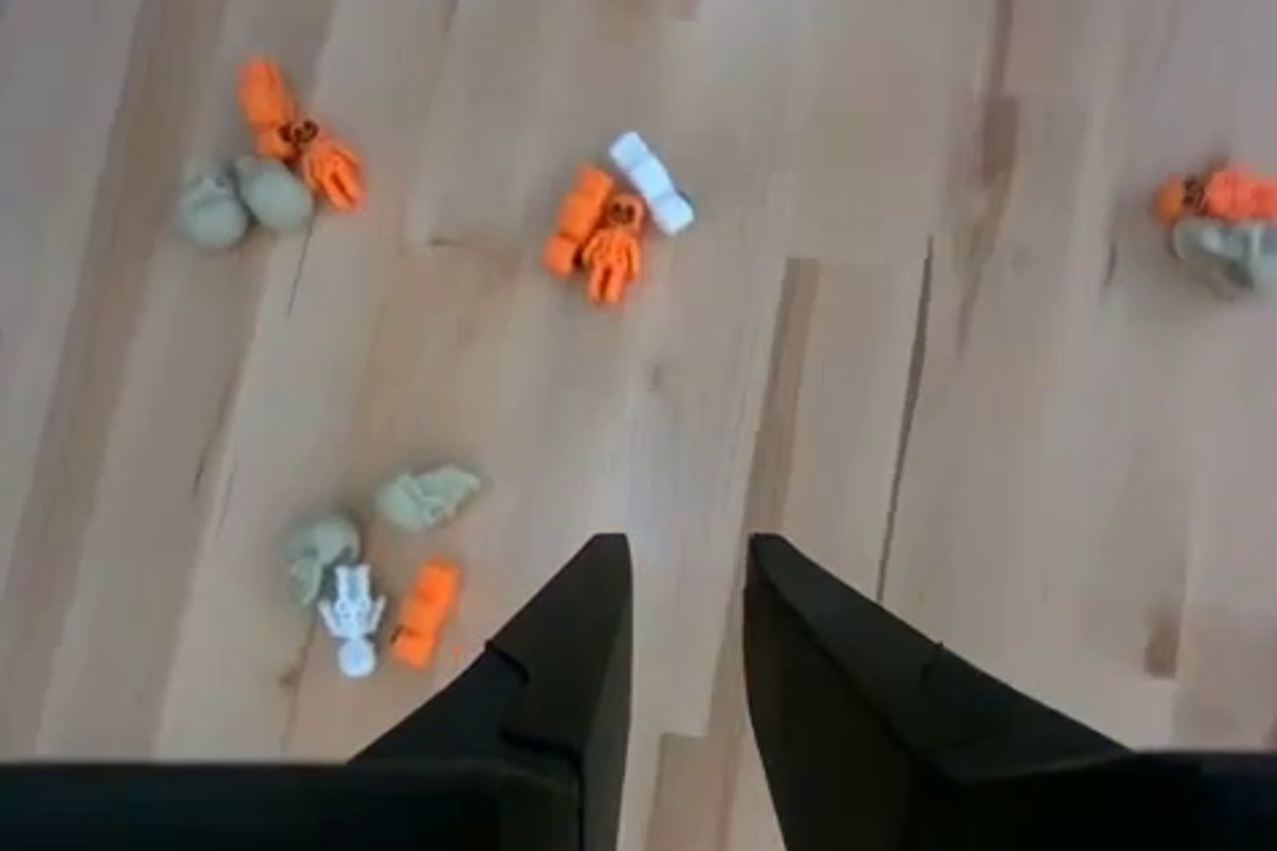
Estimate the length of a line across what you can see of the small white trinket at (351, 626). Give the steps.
True size ≈ 3.4 cm
Edge pixels: (351, 566), (351, 677)
Size in the image = 677 - 566 = 111 px
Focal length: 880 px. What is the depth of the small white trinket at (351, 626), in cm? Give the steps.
Depth = focal length · true size / size in the image = 880 · 3.4 / 111 = 27.0 cm
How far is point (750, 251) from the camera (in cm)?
28.8
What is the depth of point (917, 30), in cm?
29.2
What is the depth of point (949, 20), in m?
0.291
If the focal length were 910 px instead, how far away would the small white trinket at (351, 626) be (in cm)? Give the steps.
Depth = focal length · true size / size in the image = 910 · 3.4 / 111 = 27.9 cm
